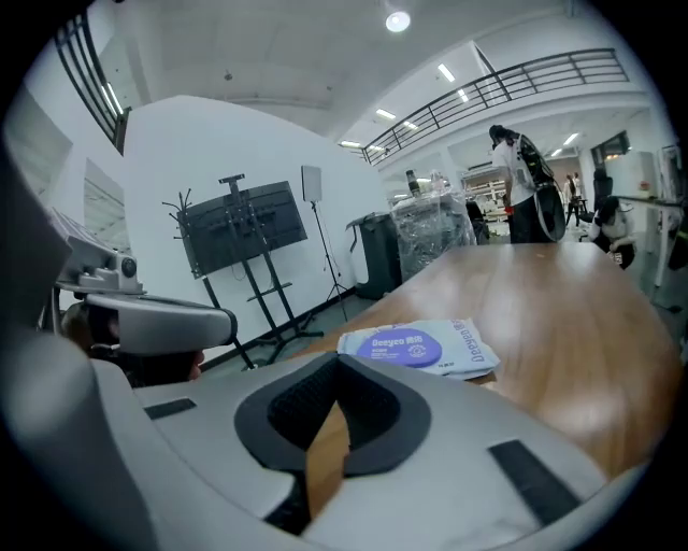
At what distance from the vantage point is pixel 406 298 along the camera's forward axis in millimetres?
372

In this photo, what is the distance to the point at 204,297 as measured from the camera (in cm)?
132.0

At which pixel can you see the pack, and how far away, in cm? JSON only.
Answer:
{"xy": [419, 348], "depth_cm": 18.2}

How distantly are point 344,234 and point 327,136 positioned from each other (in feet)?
18.264

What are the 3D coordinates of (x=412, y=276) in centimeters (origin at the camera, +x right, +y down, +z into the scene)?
(60.7, 1.8, 131.4)

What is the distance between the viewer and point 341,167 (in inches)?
91.15

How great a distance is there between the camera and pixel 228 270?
1453mm

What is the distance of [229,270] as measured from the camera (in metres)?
1.459

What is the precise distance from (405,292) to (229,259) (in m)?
1.522

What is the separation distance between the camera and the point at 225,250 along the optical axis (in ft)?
4.275

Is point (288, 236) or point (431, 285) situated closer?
point (431, 285)

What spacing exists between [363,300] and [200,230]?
1985mm

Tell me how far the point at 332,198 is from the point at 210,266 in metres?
1.776

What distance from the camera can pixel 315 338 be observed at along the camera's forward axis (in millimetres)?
1547

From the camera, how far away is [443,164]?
3.027m

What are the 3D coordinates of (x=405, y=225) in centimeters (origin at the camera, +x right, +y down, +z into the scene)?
(49.6, -37.0, 116.5)

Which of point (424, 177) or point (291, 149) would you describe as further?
point (424, 177)

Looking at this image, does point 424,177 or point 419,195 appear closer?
point 419,195
